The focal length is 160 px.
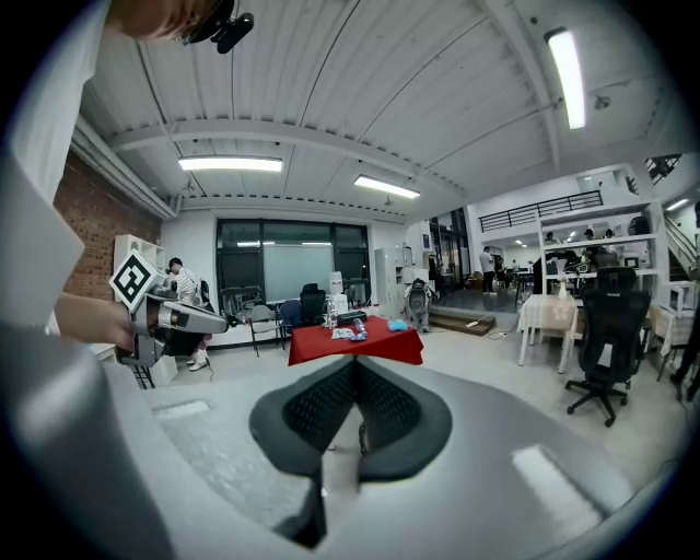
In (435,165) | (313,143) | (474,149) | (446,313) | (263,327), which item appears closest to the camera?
(313,143)

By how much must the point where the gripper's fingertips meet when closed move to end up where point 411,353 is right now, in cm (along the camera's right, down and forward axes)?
(43.7, 50.2, 98.1)

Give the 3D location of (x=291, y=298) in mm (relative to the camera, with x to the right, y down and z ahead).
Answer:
(-1356, 478, 3567)

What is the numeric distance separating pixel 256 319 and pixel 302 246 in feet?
6.230

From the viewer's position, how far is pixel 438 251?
527.7 cm

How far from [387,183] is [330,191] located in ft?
4.321

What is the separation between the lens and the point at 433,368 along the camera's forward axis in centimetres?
182.5

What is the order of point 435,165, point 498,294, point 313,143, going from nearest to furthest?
point 313,143 < point 435,165 < point 498,294

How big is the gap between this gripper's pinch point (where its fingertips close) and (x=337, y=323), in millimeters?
1334

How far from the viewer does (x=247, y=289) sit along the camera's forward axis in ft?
10.407

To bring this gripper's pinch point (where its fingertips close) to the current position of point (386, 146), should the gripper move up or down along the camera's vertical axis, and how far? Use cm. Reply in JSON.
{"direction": "up", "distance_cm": 180.9}

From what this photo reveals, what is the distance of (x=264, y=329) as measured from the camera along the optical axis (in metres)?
2.847

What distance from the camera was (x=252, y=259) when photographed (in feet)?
10.584

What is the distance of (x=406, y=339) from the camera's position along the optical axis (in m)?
1.090

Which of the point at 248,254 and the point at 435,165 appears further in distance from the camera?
the point at 248,254

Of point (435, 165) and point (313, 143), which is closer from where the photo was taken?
point (313, 143)

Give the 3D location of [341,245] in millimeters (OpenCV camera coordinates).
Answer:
(-258, -801, 4172)

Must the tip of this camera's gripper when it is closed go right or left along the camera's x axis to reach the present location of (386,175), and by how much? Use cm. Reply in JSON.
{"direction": "right", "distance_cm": 60.8}

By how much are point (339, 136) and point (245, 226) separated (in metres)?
2.752

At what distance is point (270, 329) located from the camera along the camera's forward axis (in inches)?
111.48

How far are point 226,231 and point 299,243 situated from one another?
164.8 centimetres

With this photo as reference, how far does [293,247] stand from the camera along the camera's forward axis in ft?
11.951

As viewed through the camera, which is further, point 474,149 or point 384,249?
point 384,249

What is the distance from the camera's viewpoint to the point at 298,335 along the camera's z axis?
3.961 feet

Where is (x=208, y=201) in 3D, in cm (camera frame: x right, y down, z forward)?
(-281.8, -147.5, 247.4)

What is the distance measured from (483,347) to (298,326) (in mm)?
3129

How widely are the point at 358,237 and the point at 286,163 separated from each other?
268.9 cm
